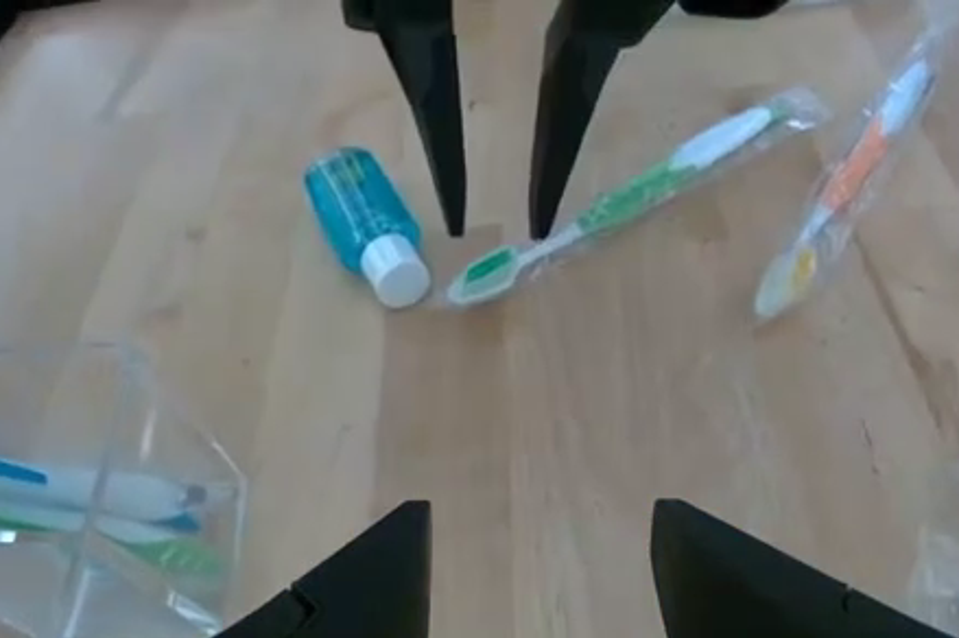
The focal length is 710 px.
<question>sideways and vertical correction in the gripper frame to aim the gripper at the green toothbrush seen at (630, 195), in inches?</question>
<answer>right by 2.2 in; up by 1.4 in</answer>
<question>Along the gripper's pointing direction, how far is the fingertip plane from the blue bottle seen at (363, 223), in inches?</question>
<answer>roughly 8.0 in</answer>
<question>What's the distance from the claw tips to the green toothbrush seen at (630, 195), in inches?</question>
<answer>roughly 8.8 in</answer>
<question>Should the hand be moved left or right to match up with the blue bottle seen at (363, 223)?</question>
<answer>left</answer>
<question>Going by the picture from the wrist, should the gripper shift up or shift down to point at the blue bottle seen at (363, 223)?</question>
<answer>up</answer>
